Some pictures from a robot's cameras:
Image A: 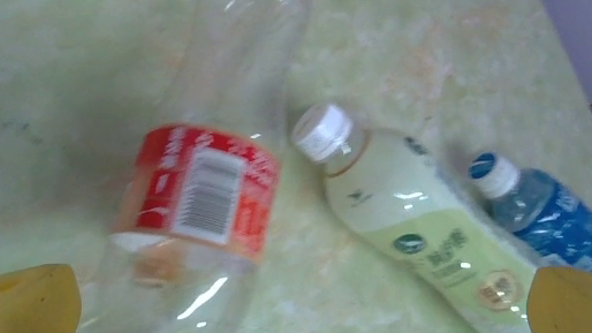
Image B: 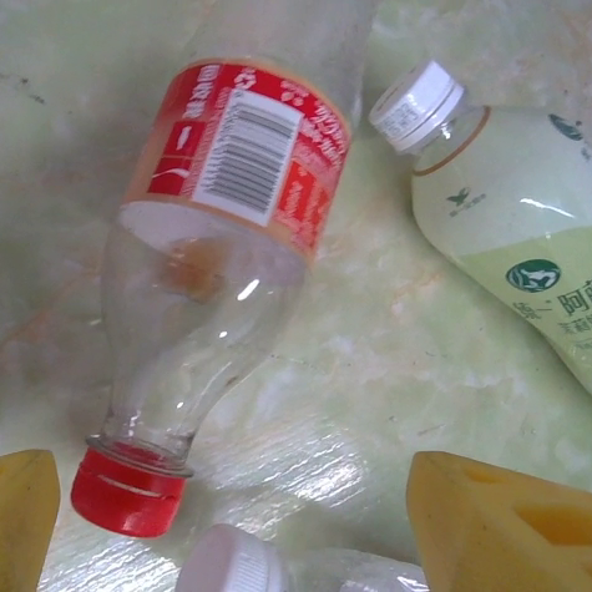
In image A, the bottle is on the right.
